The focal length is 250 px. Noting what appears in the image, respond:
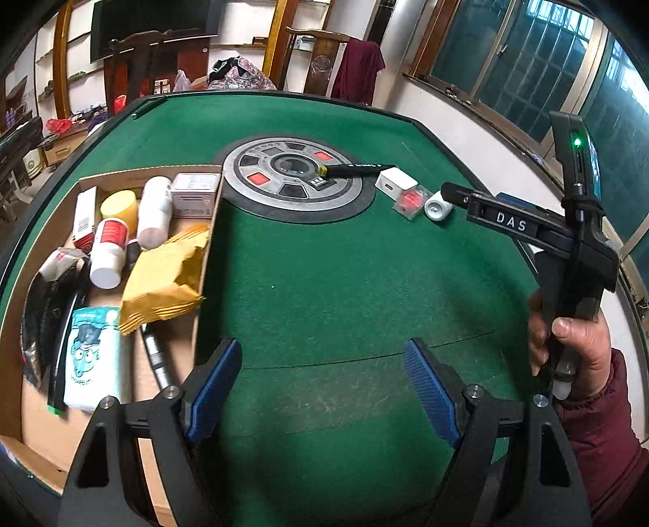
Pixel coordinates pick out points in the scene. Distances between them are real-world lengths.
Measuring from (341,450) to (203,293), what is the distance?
6.26 inches

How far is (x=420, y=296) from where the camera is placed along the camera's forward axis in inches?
9.28

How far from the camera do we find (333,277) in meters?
0.224

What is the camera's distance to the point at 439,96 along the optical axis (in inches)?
50.10

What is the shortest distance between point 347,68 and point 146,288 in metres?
1.317

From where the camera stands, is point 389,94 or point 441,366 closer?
point 441,366

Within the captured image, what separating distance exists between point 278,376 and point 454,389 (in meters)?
0.123

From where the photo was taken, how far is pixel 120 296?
15.3 centimetres

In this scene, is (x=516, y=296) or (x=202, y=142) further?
(x=202, y=142)

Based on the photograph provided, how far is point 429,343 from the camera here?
0.671 feet

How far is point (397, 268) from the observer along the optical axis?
0.823ft

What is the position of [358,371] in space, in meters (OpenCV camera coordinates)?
(0.027, 0.076, 0.177)

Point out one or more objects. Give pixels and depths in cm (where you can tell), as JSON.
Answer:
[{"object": "yellow crinkled packet", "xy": [162, 280], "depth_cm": 12.8}, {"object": "red label", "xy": [113, 232], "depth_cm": 15.1}, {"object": "open cardboard box", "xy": [204, 260], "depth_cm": 15.8}, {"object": "light blue tissue pack", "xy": [91, 361]}, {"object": "yellow lid", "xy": [120, 204], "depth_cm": 16.8}, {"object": "small grey box", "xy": [194, 194], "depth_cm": 20.1}]

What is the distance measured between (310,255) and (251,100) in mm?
500

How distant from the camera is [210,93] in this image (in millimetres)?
477

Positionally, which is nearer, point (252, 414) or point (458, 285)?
point (252, 414)

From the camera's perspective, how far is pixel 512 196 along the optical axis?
0.216 meters

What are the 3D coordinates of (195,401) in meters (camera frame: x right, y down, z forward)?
(-0.043, 0.043, 0.067)
